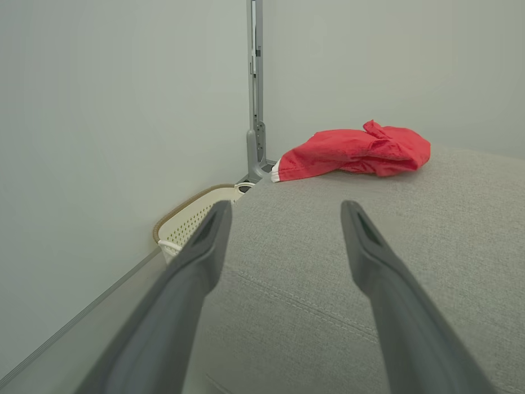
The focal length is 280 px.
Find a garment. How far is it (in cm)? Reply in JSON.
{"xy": [358, 152], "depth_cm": 38.5}
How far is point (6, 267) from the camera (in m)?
0.409
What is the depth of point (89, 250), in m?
0.533
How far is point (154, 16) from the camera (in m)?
0.538
